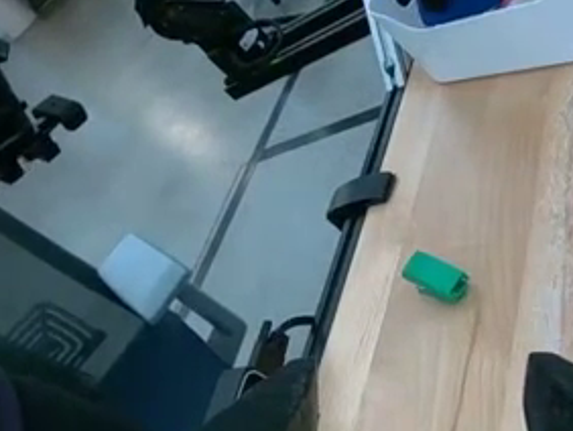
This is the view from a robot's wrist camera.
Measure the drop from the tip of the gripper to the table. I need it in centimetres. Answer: ~19.5 cm.
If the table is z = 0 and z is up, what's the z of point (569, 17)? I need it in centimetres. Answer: ~3.5 cm.
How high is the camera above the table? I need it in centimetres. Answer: ~27.7 cm.
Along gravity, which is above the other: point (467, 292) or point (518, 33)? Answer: Point (518, 33).
